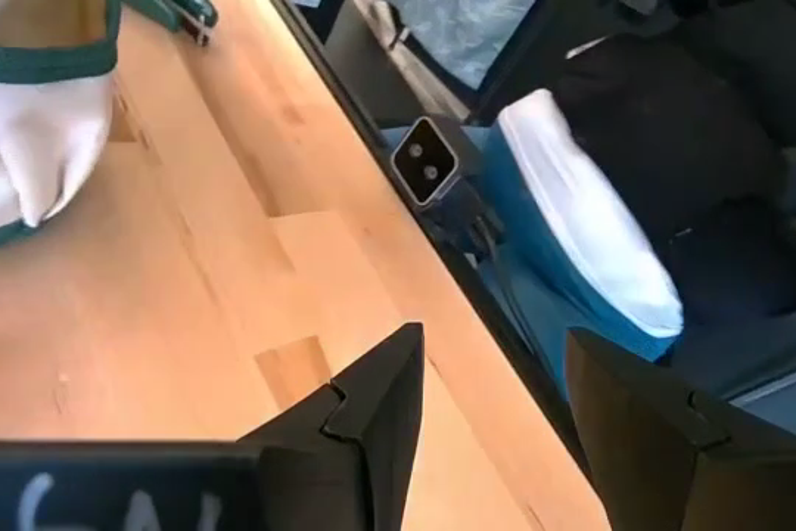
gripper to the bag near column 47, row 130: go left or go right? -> Left, no doubt.
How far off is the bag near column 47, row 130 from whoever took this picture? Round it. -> 14 cm, roughly.
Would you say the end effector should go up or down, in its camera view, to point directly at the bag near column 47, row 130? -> Nudge it up.
